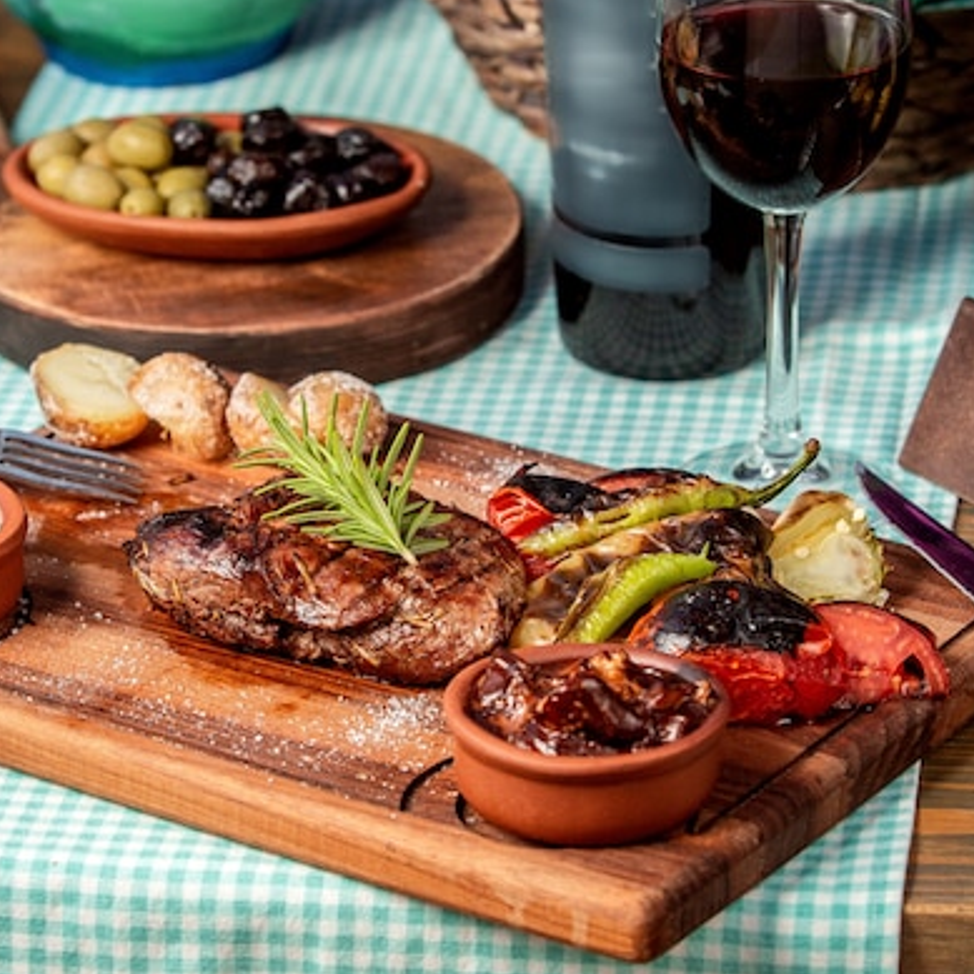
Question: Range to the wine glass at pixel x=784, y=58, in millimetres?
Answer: The depth is 1201 mm.

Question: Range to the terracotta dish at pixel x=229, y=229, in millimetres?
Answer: The depth is 1387 mm.

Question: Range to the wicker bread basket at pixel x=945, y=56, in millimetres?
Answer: The depth is 1430 mm.

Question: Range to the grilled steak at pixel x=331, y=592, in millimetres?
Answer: The depth is 1137 mm.

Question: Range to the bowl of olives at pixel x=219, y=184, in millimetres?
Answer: The depth is 1399 mm.

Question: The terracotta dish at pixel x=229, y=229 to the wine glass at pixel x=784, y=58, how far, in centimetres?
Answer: It comes to 26.2 cm.

